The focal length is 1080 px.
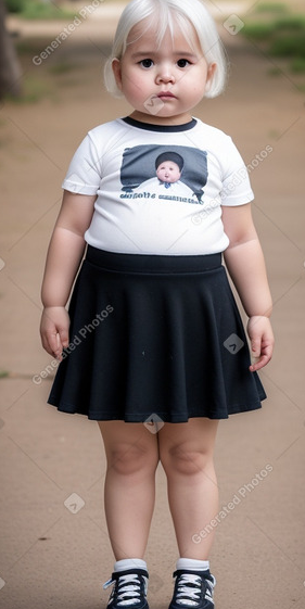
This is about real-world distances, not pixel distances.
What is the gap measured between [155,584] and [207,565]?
0.21m

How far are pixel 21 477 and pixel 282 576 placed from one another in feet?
3.37

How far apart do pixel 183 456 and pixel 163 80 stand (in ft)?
3.02

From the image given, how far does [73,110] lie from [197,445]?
33.3ft

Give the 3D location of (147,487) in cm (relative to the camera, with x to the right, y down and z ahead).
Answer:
(-1, 46, 273)

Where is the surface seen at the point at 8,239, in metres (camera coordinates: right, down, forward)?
(-0.98, -0.44, 7.34)

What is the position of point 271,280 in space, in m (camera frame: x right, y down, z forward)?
(0.67, -0.13, 6.05)

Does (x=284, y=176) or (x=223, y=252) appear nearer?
(x=223, y=252)

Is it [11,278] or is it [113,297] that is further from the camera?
[11,278]

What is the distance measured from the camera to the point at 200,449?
106 inches

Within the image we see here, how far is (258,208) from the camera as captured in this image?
26.4 feet

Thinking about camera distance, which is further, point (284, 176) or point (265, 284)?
point (284, 176)

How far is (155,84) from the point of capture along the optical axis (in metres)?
2.50

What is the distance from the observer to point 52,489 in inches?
136

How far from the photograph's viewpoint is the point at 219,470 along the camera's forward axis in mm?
3589

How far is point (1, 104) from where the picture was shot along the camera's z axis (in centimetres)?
1288

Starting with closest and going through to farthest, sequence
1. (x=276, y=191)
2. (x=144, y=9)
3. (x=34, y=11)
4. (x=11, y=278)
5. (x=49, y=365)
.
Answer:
(x=144, y=9), (x=49, y=365), (x=11, y=278), (x=276, y=191), (x=34, y=11)

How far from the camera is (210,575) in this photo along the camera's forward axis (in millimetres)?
2768

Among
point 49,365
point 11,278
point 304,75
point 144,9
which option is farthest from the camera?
point 304,75

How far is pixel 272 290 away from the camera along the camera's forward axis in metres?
5.84

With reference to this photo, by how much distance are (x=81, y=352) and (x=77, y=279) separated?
179 millimetres

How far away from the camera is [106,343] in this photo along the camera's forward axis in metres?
2.56

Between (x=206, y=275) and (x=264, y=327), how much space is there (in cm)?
22
